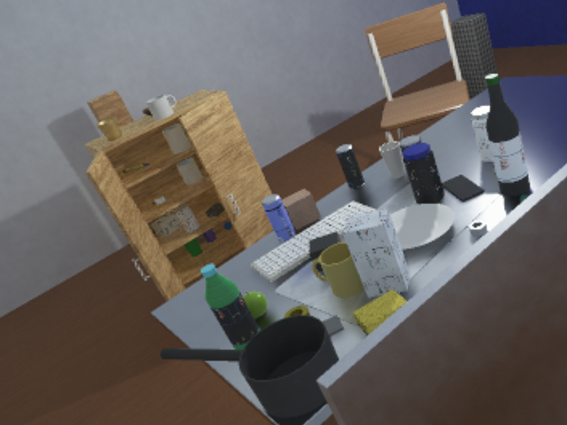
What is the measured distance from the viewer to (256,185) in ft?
8.699

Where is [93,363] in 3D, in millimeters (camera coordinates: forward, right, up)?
(2665, -862, -701)

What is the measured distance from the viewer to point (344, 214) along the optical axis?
1.551 m

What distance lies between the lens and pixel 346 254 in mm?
1260

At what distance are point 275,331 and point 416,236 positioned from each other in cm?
45.0

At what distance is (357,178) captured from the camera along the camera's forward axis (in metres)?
1.701

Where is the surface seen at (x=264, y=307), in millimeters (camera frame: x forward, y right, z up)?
(1274, -42, -219)

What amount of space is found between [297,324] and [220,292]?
0.182 meters

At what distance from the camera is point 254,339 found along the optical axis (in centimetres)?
106.1

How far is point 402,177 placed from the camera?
166.2 cm

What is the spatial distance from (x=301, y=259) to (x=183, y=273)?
4.505ft

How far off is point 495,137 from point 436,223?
0.833ft

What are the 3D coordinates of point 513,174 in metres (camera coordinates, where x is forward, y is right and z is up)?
(1.284, 0.562, 0.096)

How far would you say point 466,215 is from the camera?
1.315 metres

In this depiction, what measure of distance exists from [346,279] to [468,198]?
429 mm

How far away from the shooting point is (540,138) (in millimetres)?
1527

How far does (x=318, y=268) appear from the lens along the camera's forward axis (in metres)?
1.355
